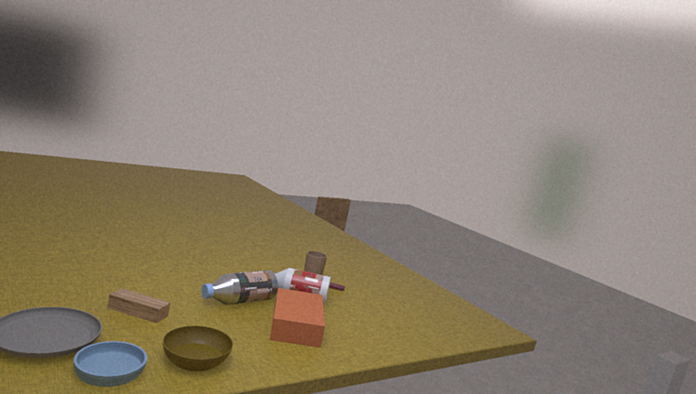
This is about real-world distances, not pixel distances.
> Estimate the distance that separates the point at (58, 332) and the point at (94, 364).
11.9 cm
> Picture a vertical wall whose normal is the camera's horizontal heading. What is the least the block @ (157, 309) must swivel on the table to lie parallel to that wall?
12 degrees
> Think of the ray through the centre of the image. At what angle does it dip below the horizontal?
10 degrees
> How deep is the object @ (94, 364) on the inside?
1.5 cm
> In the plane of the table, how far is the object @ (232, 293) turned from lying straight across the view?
42 degrees
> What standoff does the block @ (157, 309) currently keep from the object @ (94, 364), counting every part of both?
11.9 cm
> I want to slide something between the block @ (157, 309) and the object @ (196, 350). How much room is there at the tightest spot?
8.4 cm
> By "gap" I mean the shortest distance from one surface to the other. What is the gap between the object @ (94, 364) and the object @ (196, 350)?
2.6 cm
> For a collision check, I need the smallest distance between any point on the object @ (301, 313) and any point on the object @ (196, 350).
10.0 cm
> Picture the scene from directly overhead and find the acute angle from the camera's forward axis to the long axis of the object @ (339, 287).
85 degrees
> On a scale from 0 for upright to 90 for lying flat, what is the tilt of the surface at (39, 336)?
90 degrees
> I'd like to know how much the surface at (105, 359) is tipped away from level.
0 degrees
